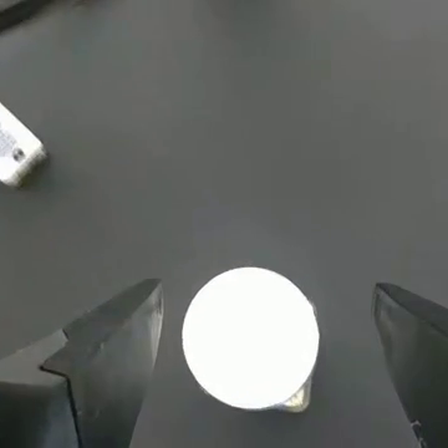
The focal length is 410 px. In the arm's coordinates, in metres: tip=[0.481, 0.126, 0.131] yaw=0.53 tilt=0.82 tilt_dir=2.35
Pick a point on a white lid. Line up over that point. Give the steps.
White lid: at (249, 330)
Going straight down, the gripper lands at: (284, 315)
Offset right in the picture ~ -0.012 m
Offset up in the picture ~ -0.005 m
Picture right, in the arm's axes = (cos(yaw), sin(yaw)) = (cos(0.53), sin(0.53)) = (0.863, 0.506)
Picture up, in the arm's axes = (-sin(yaw), cos(yaw)) = (-0.506, 0.863)
Move = offset right * picture right + offset up * picture up = -0.012 * (0.863, 0.506) + (-0.005) * (-0.506, 0.863) = (-0.008, -0.010) m
New position = tip + move = (0.481, 0.126) + (-0.008, -0.010) = (0.473, 0.116) m
Length of the move = sqrt((-0.008)**2 + (-0.010)**2) = 0.013 m
Lined up to begin with (within 0.02 m)? 0.013 < 0.02, so yes
